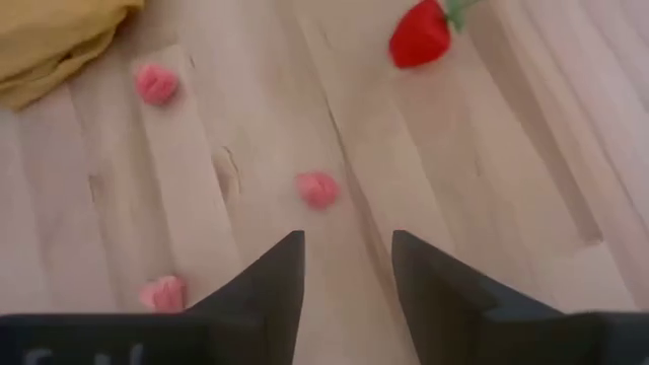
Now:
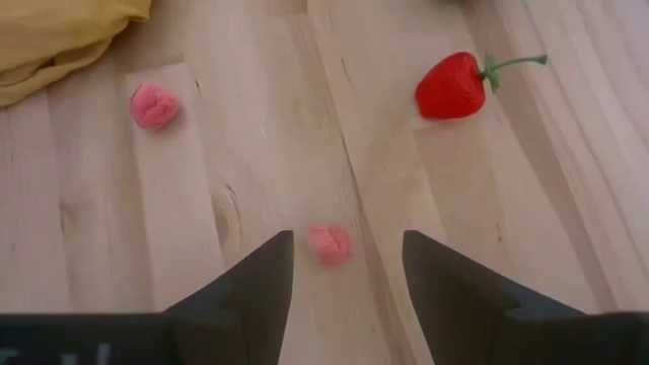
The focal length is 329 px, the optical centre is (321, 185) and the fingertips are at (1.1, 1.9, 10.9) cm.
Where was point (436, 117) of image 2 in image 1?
[408, 65]
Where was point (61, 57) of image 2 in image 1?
[76, 50]
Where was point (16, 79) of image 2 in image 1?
[42, 73]
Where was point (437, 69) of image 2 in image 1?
[405, 20]
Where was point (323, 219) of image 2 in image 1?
[311, 168]
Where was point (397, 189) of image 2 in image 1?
[377, 134]
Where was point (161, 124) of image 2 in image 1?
[164, 100]
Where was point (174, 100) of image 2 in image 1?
[173, 78]
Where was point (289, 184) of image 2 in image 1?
[278, 140]
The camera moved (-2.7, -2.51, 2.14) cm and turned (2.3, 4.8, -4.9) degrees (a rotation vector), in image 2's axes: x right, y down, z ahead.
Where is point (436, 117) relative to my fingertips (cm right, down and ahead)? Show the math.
Match in image 1: (408, 65)
Lens distortion: small
With the camera's turn undone = (408, 65) rotated by (-2.3, -4.8, 4.9) degrees = (387, 88)
Shift in x = 387 - 436 = -49 px
Pixels from centre = 387 - 321 = 66 px
Depth = (focal length * move right - pixels from centre * move ahead) / shift = (329 * (-2.7) - 66 * 2.14) / (-49) = (-888.3 - 141.24) / (-49) = -1029.54 / (-49) = 21.0 cm
Right of the camera = (x - centre x) * depth / focal length = (436 - 321) * 21.0 / 329 = 7.3 cm
Down from the camera = (y - centre y) * depth / focal length = (117 - 185) * 21.0 / 329 = -4.3 cm
Offset = (right, down, depth) - fingertips = (7.3, -4.3, 21.0) - (1.1, 1.9, 10.9) = (6.2, -6.2, 10.1) cm
Between the fingers? no
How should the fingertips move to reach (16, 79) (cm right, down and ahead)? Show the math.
Match in image 1: (42, 73)
Lens distortion: small
With the camera's turn undone = (42, 73) rotated by (-2.3, -4.8, 4.9) degrees = (7, 53)
Shift in y = 53 - 79 = -26 px
Pixels from centre = 53 - 185 = -132 px
Depth = (focal length * move down - pixels from centre * move ahead) / shift = (329 * (-2.51) - (-132) * 2.14) / (-26) = (-825.79 - (-282.48)) / (-26) = -543.31 / (-26) = 20.9 cm
Right of the camera: about -19.6 cm
Down from the camera: about -6.8 cm
Offset = (right, down, depth) - fingertips = (-19.6, -6.8, 20.9) - (1.1, 1.9, 10.9) = (-20.7, -8.7, 10.0) cm
Between the fingers? no
